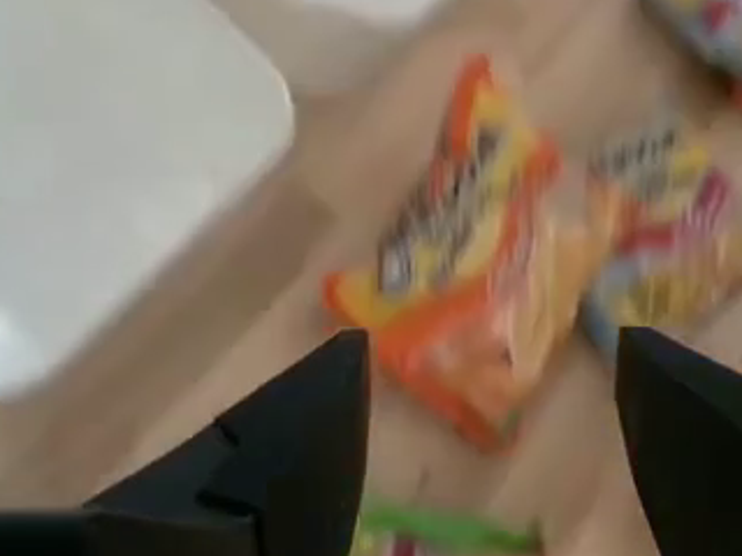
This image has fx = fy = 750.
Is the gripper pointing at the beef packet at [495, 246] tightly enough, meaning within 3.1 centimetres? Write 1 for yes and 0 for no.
0

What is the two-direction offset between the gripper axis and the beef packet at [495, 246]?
Move the gripper 2.0 centimetres right and 6.0 centimetres down.

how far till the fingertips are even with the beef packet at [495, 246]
That'd be 20.3 centimetres.

